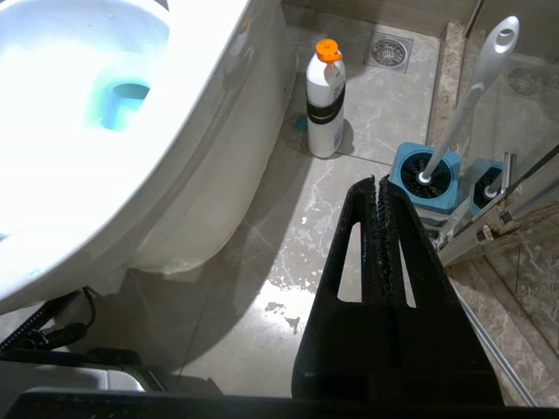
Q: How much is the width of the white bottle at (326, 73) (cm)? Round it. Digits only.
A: 6
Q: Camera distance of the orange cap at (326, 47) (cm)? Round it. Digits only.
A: 50
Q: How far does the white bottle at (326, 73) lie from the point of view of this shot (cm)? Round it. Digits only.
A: 52
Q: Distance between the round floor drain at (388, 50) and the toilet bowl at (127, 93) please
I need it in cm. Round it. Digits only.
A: 54
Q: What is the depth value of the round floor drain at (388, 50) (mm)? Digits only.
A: 827
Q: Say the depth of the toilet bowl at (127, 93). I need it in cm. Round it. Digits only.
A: 53
